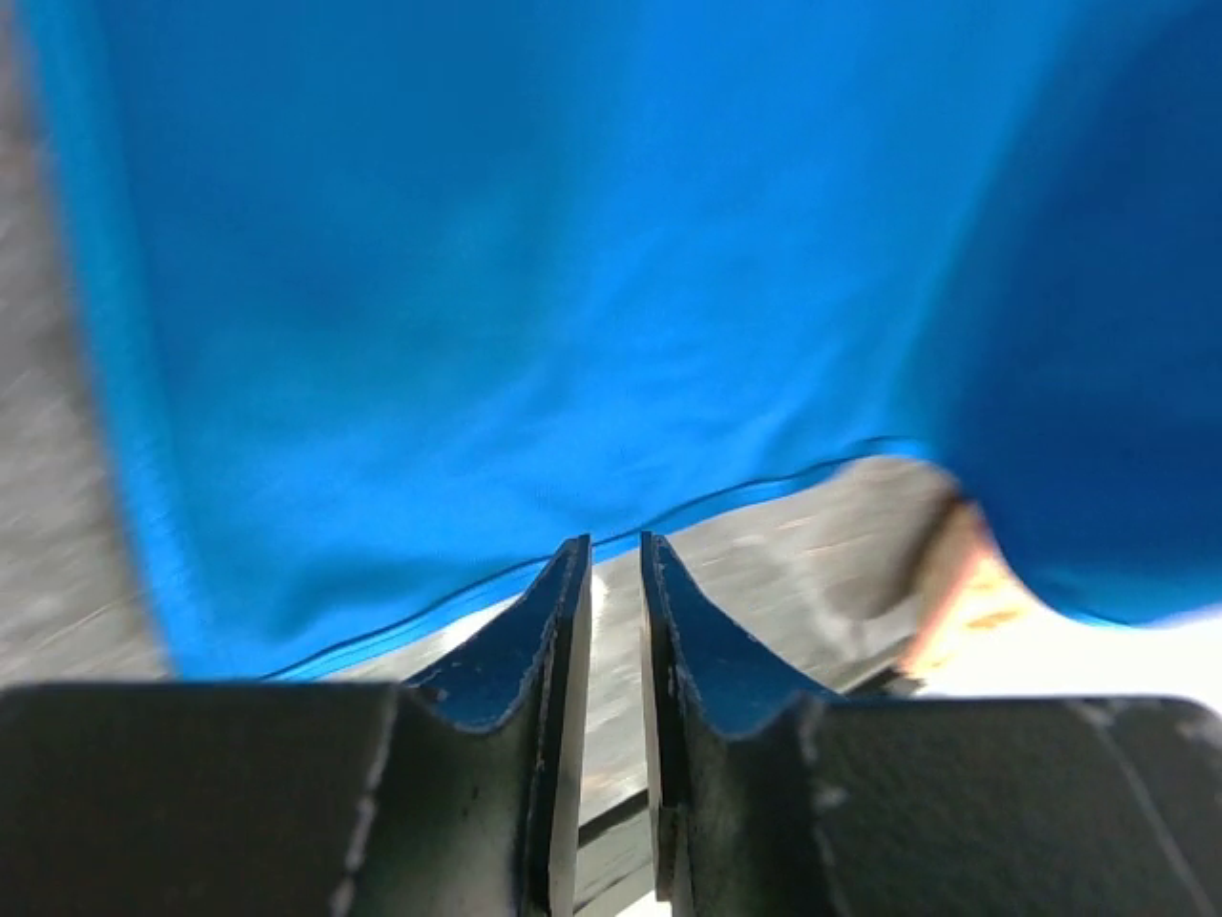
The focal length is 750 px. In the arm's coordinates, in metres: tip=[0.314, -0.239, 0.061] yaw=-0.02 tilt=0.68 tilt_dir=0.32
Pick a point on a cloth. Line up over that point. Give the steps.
Cloth: pixel (461, 285)
Spot straight below the gripper: (481, 429)
Gap right in the image ≈ -0.001 m
Gap up in the image ≈ 0.039 m
Image right, in the arm's axes = (cos(yaw), sin(yaw)) = (cos(-0.02), sin(-0.02)) = (1.000, -0.020)
Image up, in the arm's axes = (-sin(yaw), cos(yaw)) = (0.020, 1.000)
Move = gap right * image right + gap up * image up = -0.001 * (1.000, -0.020) + 0.039 * (0.020, 1.000) = (0.000, 0.039) m
Target = tip + move = (0.314, -0.239) + (0.000, 0.039) = (0.314, -0.200) m
Distance to move = sqrt(0.000^2 + 0.039^2) = 0.039 m
Lined up already (within 0.02 m)? 0.039 >= 0.02, so no
